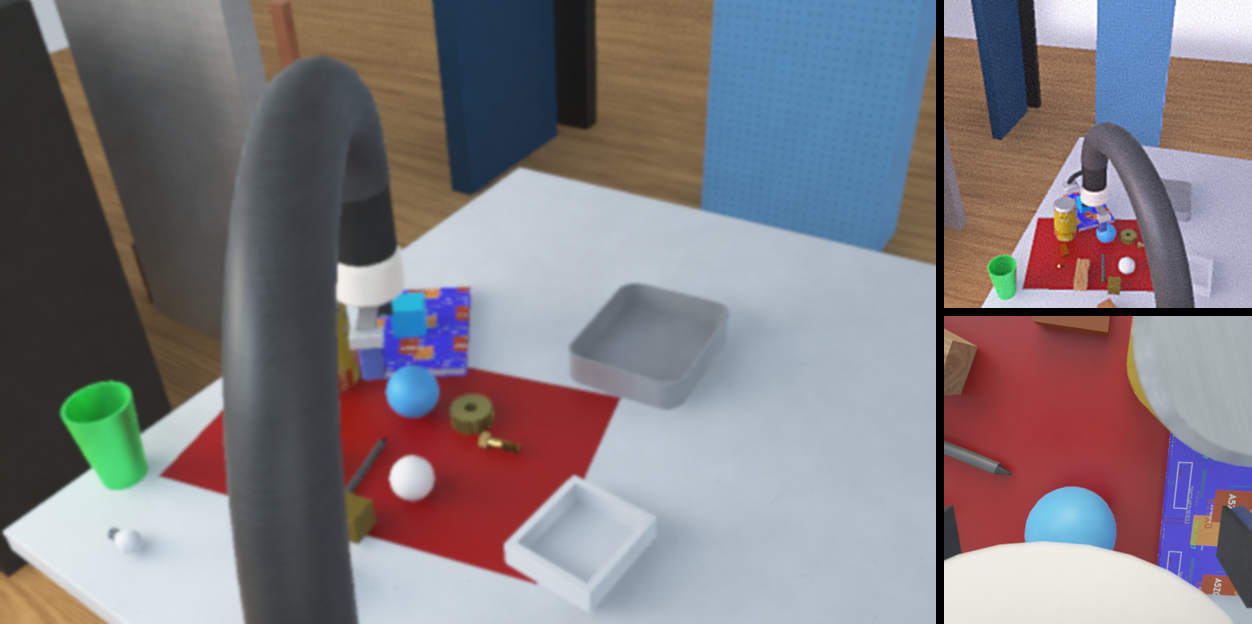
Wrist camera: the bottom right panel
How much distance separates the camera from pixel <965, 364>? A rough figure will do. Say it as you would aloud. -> Seven inches
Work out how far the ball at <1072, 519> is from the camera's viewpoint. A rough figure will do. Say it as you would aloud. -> Six inches
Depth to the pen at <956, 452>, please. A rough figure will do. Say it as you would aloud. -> Eight inches
